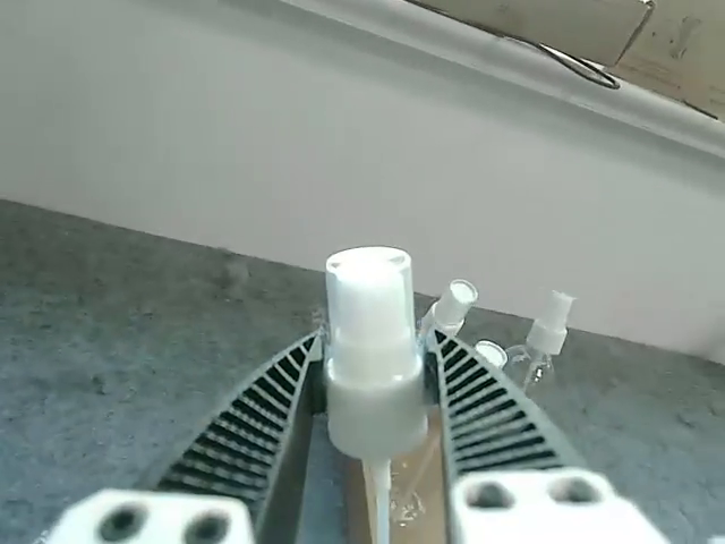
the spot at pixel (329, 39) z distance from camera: 41 centimetres
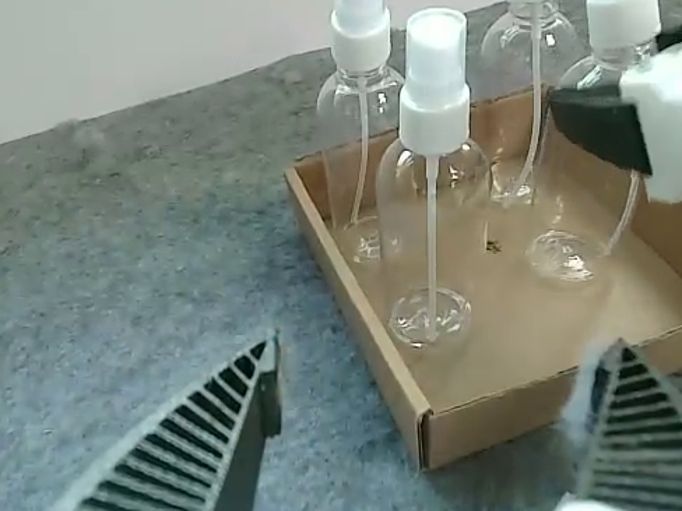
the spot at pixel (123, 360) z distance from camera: 28 centimetres
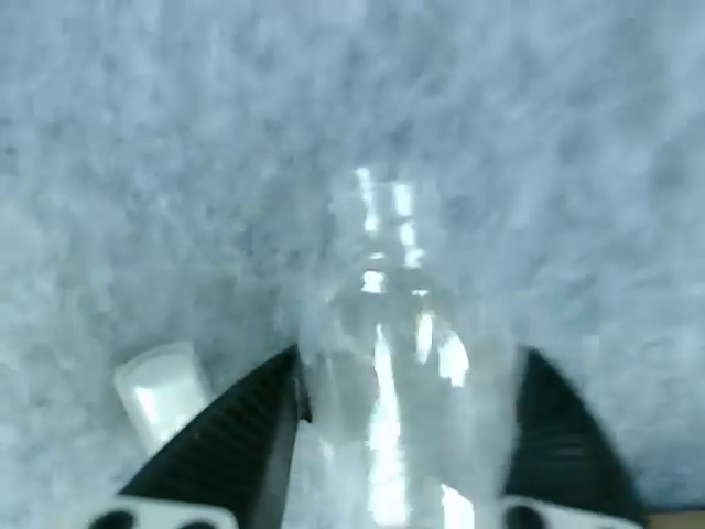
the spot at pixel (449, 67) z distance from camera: 10 centimetres
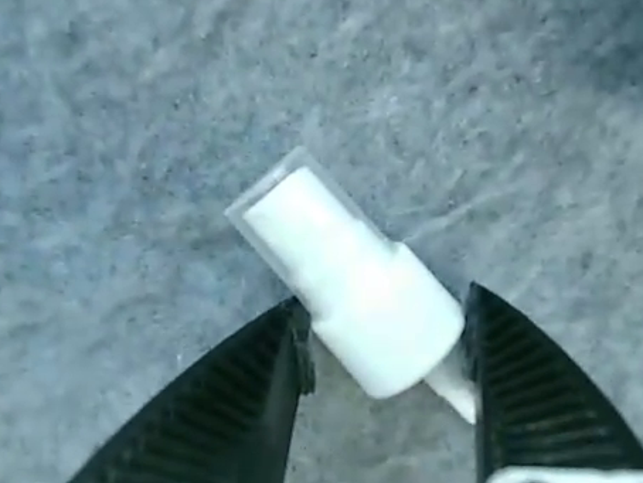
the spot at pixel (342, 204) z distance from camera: 11 centimetres
